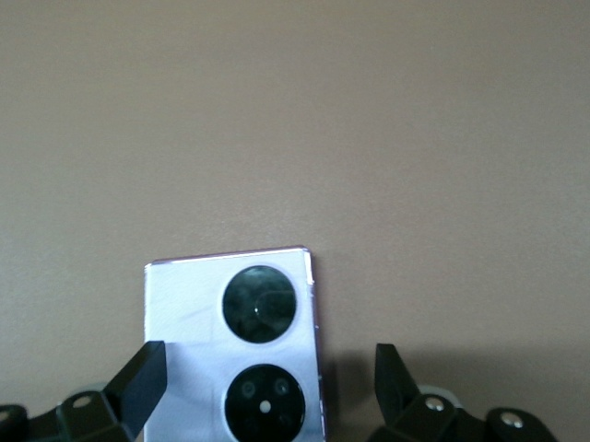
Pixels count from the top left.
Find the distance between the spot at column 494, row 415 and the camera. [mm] 99
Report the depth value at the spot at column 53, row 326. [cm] 18.0
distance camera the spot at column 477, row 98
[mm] 183
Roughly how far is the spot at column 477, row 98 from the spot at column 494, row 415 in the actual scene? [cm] 15.0
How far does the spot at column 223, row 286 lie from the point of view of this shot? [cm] 15.7
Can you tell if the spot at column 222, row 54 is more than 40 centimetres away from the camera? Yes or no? No.
